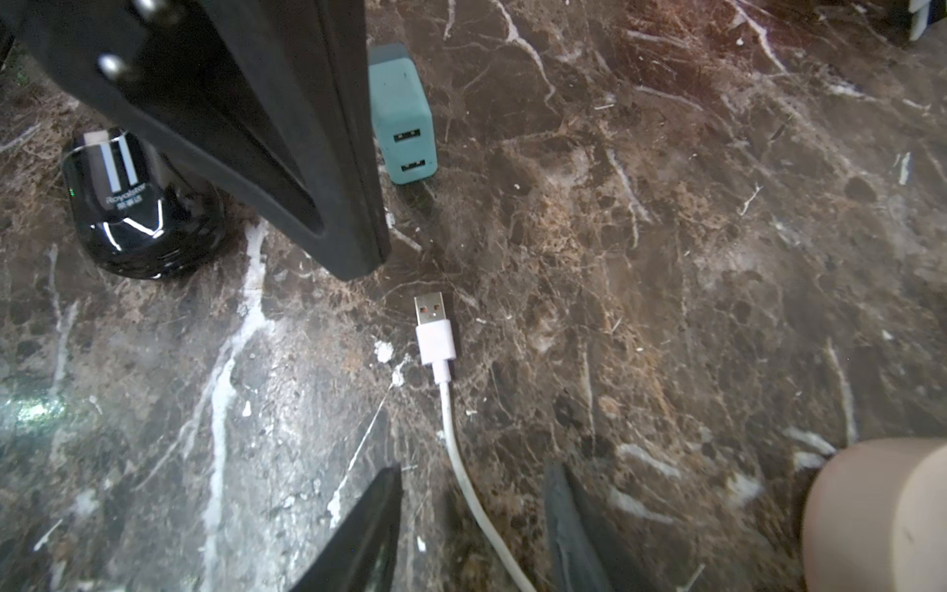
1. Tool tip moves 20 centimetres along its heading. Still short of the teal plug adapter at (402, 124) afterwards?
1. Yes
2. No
2
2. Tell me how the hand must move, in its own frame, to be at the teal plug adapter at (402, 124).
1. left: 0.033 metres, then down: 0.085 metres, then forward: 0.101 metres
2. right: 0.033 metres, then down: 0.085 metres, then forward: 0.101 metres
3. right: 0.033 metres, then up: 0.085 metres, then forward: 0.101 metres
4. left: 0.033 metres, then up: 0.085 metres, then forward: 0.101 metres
4
